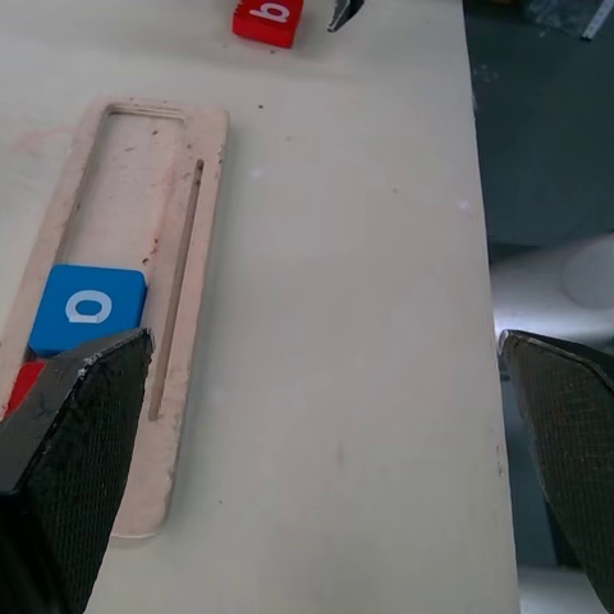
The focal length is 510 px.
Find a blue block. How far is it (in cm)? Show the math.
Pixel: (87, 301)
Opposite edges: (39, 309), (141, 317)
Apparent size = √((141 - 39)² + (317 - 309)²) = 102 px
Real size ≈ 3.3 cm
Distance = focal length × real size / apparent size = 510 × 3.3 / 102 = 16.5 cm
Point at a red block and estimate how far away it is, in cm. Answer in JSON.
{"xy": [266, 22], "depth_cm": 24.3}
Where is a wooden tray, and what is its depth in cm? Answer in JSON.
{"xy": [136, 192], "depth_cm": 19.8}
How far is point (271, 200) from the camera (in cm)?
20.4
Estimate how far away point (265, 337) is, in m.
0.175
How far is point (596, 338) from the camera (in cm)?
34.2
